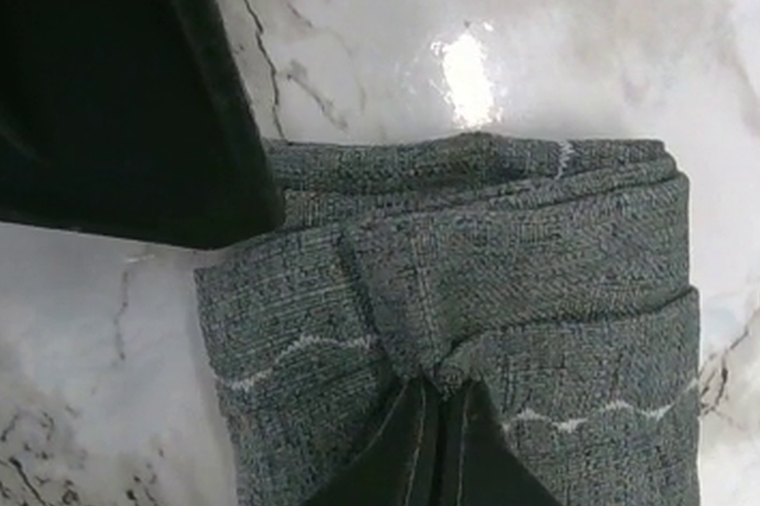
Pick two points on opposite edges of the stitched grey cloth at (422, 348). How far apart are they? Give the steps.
Real span ≈ 9.3 cm
Endpoints: (210, 352), (697, 343)
Apparent span = √((697 - 210)² + (352 - 343)²) = 487 px
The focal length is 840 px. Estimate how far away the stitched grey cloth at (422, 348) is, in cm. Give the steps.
Depth = focal length × real span / apparent span = 840 × 9.3 / 487 = 16.0 cm
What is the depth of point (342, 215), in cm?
14.9
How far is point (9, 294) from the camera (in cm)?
15.0
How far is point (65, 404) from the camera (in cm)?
15.4
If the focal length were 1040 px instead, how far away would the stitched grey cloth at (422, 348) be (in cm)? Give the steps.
Depth = focal length × real span / apparent span = 1040 × 9.3 / 487 = 19.9 cm
